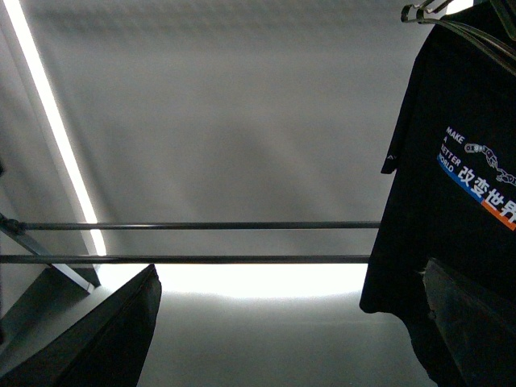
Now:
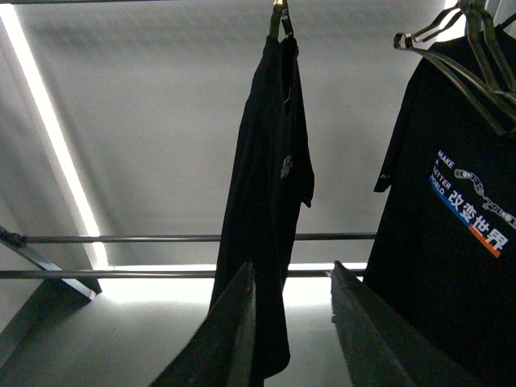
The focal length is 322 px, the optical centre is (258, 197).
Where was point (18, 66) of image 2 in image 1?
[19, 49]
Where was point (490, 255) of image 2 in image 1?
[505, 229]
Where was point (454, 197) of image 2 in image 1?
[464, 173]
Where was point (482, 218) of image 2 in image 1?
[496, 191]
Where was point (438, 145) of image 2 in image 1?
[446, 121]
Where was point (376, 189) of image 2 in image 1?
[383, 171]
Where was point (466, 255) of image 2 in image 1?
[476, 233]
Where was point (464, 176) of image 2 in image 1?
[476, 149]
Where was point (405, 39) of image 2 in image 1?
[416, 10]
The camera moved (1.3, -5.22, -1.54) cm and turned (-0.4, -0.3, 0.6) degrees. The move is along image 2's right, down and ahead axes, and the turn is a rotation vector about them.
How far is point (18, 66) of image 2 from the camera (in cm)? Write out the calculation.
In image 1: (19, 49)
Lens distortion: small
Without the rotation = (19, 49) rotated by (0.4, 0.3, -0.6) degrees = (19, 49)
Shift in y = 49 - 66 = -17 px
Pixels from centre = 49 - 197 = -148 px
Depth = (focal length * move down - pixels from centre * move ahead) / shift = (322 * (-5.22) - (-148) * (-1.54)) / (-17) = (-1680.84 - 227.92) / (-17) = -1908.76 / (-17) = 112.3 cm
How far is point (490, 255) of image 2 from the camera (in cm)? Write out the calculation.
In image 1: (505, 229)
Lens distortion: small
Without the rotation = (505, 229) rotated by (0.4, 0.3, -0.6) degrees = (508, 224)
Shift in y = 224 - 255 = -31 px
Pixels from centre = 224 - 197 = 27 px
Depth = (focal length * move down - pixels from centre * move ahead) / shift = (322 * (-5.22) - 27 * (-1.54)) / (-31) = (-1680.84 - (-41.58)) / (-31) = -1639.26 / (-31) = 52.9 cm
